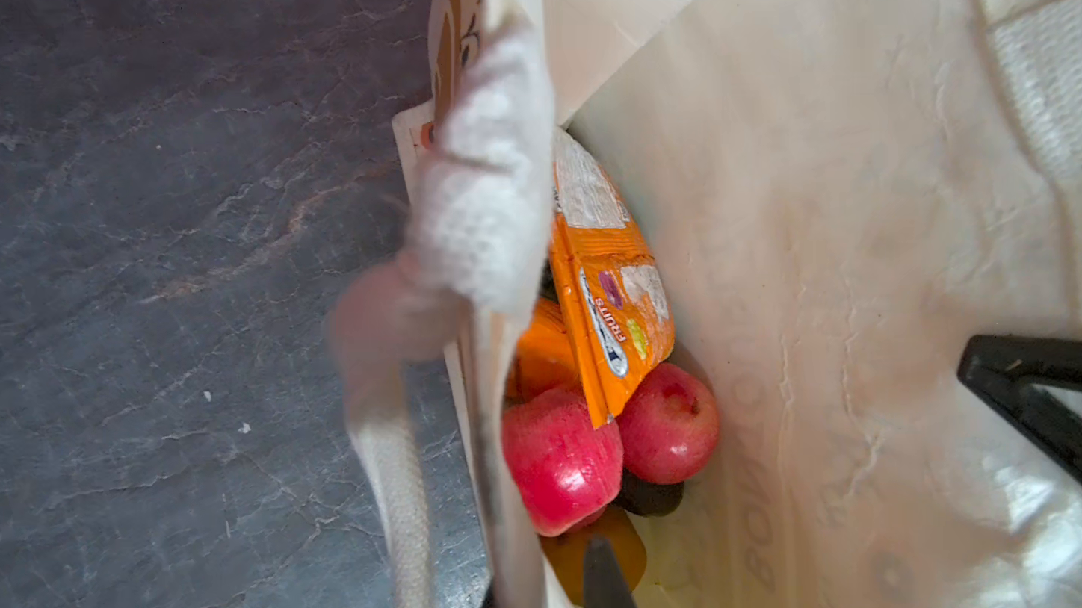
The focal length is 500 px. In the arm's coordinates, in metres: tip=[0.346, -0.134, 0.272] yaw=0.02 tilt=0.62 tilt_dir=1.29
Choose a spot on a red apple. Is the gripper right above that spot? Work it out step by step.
Red apple: at (670, 414)
Spot straight below the gripper: (471, 407)
Error right in the image ≈ 0.094 m
Error up in the image ≈ 0.006 m
Image right, in the arm's axes = (cos(yaw), sin(yaw)) = (cos(0.02), sin(0.02)) = (1.000, 0.020)
Image up, in the arm's axes = (-sin(yaw), cos(yaw)) = (-0.020, 1.000)
Move = error right × image right + error up × image up = 0.094 × (1.000, 0.020) + 0.006 × (-0.020, 1.000) = (0.094, 0.008) m
Target = tip + move = (0.346, -0.134) + (0.094, 0.008) = (0.440, -0.126) m
Length of the move = √(0.094² + 0.008²) = 0.094 m
Lined up (within 0.02 m)? 0.094 ≥ 0.02, so no
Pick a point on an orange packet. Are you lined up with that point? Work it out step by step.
Orange packet: at (605, 273)
Spot straight below the gripper: (471, 407)
Error right in the image ≈ 0.048 m
Error up in the image ≈ 0.068 m
Image right, in the arm's axes = (cos(yaw), sin(yaw)) = (cos(0.02), sin(0.02)) = (1.000, 0.020)
Image up, in the arm's axes = (-sin(yaw), cos(yaw)) = (-0.020, 1.000)
Move = error right × image right + error up × image up = 0.048 × (1.000, 0.020) + 0.068 × (-0.020, 1.000) = (0.047, 0.069) m
Target = tip + move = (0.346, -0.134) + (0.047, 0.069) = (0.393, -0.065) m
Length of the move = √(0.047² + 0.069²) = 0.083 m
Lined up (within 0.02 m)? 0.083 ≥ 0.02, so no
